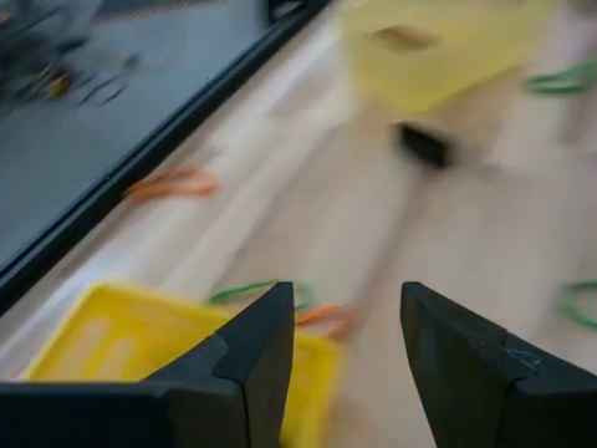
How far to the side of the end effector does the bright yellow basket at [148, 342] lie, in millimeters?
left 115 mm
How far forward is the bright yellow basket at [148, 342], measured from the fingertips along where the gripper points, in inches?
4.7 in
